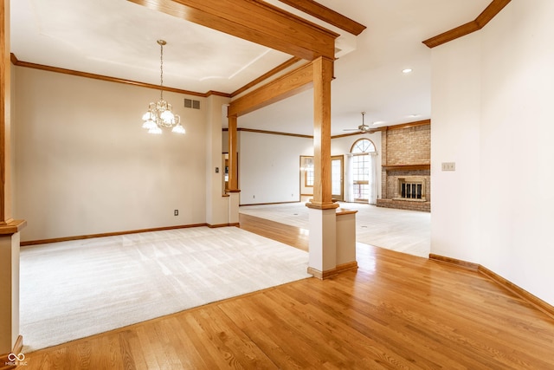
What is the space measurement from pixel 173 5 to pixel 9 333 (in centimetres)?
267

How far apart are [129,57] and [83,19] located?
1070 mm

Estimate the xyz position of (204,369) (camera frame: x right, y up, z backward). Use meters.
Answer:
(-0.45, -1.15, -1.66)

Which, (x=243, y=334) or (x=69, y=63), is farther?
(x=69, y=63)

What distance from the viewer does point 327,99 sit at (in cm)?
332

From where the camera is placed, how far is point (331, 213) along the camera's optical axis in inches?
129

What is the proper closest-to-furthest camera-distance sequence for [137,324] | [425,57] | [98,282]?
[137,324]
[98,282]
[425,57]

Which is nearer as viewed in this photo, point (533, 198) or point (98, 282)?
point (533, 198)

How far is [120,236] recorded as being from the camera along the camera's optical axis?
5316 mm

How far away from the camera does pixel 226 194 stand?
639 cm

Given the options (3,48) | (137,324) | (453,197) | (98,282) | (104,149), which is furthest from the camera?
(104,149)

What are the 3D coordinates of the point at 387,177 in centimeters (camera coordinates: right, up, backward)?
(438, 31, -1060)

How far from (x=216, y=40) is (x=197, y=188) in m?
3.47

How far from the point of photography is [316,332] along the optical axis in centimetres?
206

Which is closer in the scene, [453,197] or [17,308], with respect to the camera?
[17,308]

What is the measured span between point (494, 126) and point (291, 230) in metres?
4.06

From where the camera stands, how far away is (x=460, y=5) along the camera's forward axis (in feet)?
9.73

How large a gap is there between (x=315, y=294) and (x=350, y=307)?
40 centimetres

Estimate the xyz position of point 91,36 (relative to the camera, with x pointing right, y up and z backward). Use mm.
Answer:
(-2554, 2036, -3676)

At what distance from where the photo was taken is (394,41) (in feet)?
12.2

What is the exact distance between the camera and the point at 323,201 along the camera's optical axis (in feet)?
10.7

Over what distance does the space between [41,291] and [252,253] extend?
98.3 inches

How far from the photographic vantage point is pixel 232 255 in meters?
4.07
